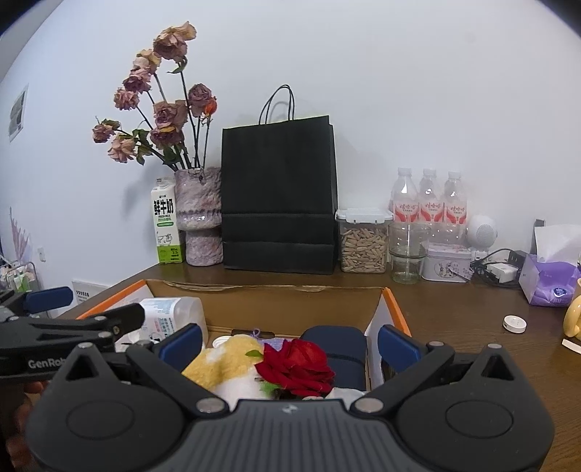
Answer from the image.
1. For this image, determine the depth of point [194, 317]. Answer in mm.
approx. 292 millimeters
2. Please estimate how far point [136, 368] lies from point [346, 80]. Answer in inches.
approx. 27.3 inches
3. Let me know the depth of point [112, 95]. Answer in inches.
approx. 27.7 inches
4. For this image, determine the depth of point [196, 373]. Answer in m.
approx. 0.199 meters
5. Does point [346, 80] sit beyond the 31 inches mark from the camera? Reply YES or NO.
NO
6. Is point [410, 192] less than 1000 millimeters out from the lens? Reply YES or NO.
YES
